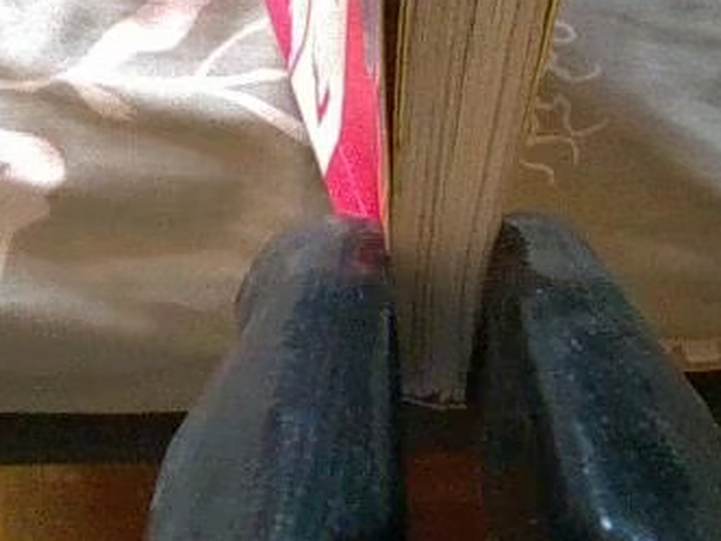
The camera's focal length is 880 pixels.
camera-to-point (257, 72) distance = 27.7 cm
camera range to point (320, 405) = 6.4 cm
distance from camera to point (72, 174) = 28.0 cm
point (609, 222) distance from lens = 29.0 cm
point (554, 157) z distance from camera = 28.1 cm
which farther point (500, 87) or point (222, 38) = point (222, 38)
